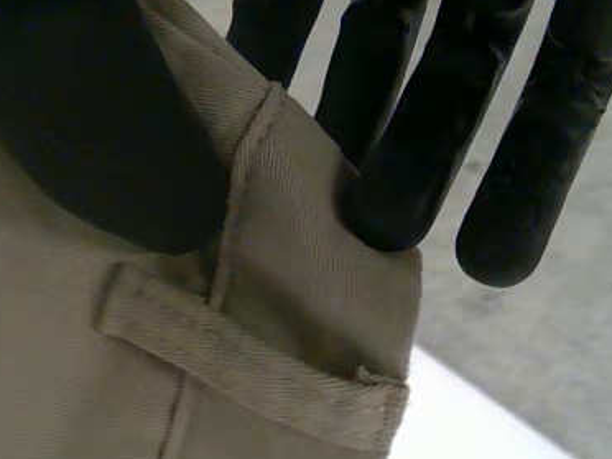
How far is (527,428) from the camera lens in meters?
0.562

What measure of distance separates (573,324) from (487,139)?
0.178m

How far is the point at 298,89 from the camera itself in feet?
2.073

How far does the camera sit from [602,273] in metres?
0.550

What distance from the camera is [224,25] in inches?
25.68

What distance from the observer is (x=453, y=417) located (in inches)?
20.29

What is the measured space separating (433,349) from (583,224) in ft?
0.569

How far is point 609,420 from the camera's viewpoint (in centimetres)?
55.9

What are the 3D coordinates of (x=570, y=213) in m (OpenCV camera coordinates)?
(0.225, -0.014, 0.555)

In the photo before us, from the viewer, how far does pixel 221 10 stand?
651 mm

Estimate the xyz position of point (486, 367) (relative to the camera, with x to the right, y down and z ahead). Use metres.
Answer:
(0.166, 0.128, 0.593)

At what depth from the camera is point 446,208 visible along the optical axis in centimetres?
59.1

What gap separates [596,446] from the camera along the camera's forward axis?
565mm

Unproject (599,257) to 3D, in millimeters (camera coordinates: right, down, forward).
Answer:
(249, 24, 550)
